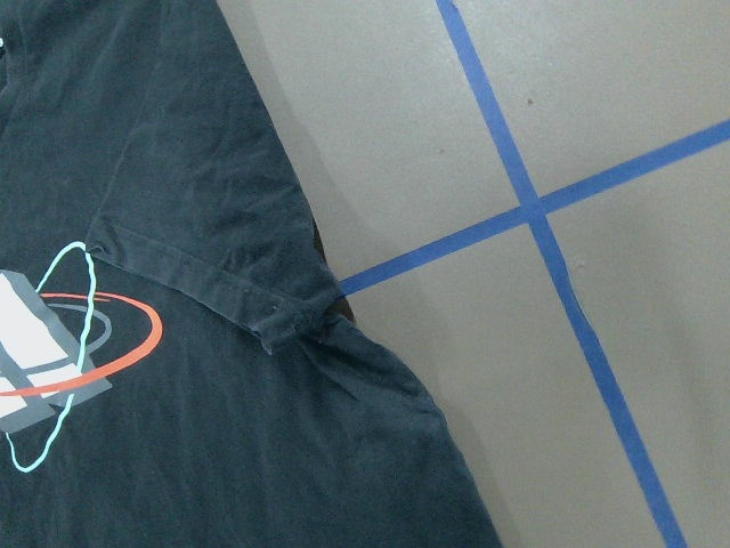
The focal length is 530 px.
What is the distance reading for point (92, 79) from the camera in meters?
0.372

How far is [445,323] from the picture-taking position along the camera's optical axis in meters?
0.299

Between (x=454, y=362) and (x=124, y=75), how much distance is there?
0.294 meters

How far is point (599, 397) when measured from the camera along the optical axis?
276 mm

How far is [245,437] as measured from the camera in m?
0.322

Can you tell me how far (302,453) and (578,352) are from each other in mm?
166

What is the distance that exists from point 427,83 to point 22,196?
0.301 m

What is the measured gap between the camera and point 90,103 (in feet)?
1.218

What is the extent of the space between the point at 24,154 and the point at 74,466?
225 mm

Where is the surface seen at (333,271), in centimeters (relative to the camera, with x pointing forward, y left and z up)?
(31.8, 2.0, 0.1)

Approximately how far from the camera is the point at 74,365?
1.190 feet

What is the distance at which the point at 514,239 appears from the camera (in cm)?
29.2

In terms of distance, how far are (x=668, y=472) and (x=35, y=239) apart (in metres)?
0.425

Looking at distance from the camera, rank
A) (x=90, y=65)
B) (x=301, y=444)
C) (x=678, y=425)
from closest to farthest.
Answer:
(x=678, y=425) < (x=301, y=444) < (x=90, y=65)

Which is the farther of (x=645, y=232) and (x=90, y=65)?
(x=90, y=65)

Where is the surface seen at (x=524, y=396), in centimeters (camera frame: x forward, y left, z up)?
(28.6, -8.5, -6.7)

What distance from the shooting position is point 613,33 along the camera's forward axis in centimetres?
28.6

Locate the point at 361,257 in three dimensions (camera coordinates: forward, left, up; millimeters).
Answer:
(315, 3, 9)

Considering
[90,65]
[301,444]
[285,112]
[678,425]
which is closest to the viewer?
[678,425]

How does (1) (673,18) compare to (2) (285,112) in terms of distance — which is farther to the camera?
(2) (285,112)

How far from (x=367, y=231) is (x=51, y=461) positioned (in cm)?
27.1

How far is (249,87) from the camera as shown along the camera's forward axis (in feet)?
1.082

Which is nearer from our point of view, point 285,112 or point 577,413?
point 577,413
